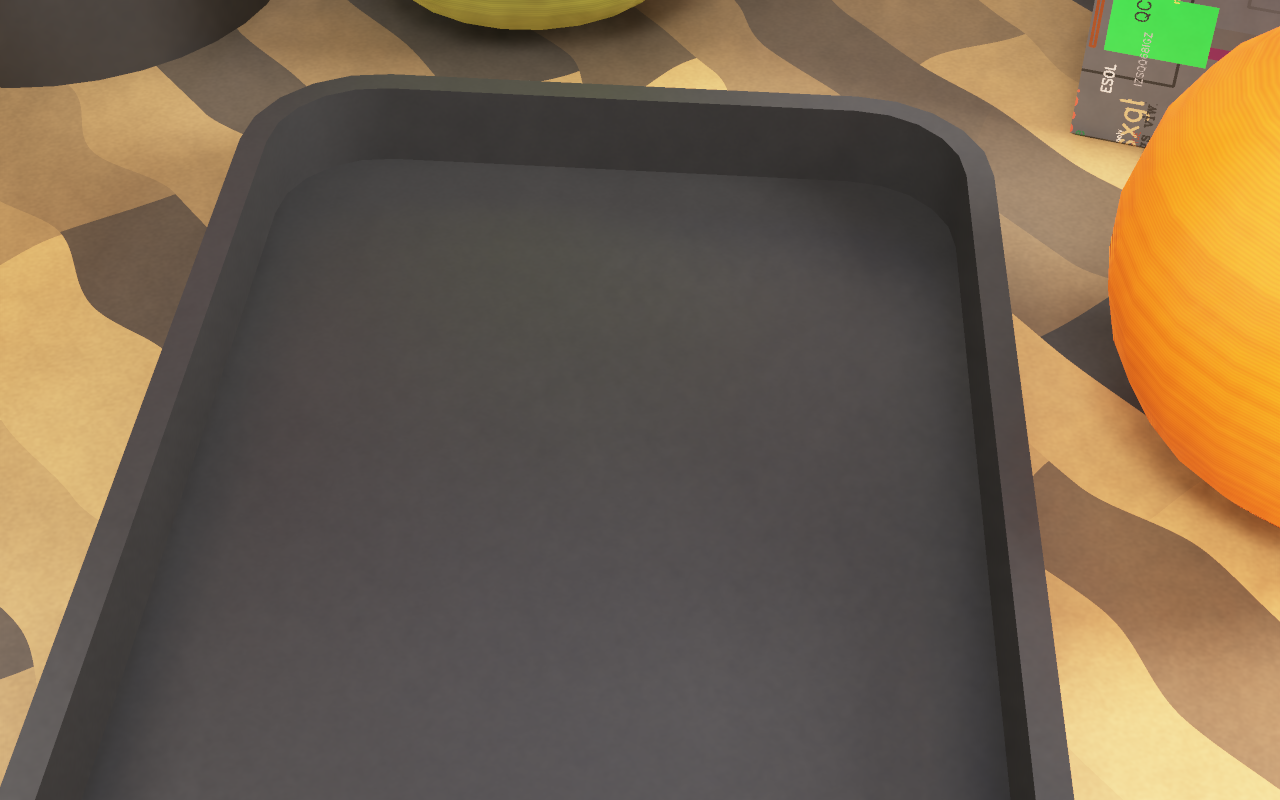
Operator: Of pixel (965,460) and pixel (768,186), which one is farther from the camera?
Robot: Pixel (768,186).
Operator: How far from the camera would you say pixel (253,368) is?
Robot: Approx. 29.2 centimeters.
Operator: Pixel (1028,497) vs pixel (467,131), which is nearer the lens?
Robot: Pixel (1028,497).
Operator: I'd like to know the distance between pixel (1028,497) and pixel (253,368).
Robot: Approx. 11.3 centimeters.
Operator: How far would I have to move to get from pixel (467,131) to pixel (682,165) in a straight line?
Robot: Approx. 3.5 centimeters.
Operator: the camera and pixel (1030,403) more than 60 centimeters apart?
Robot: No.
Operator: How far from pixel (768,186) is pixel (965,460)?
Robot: Approx. 6.9 centimeters.
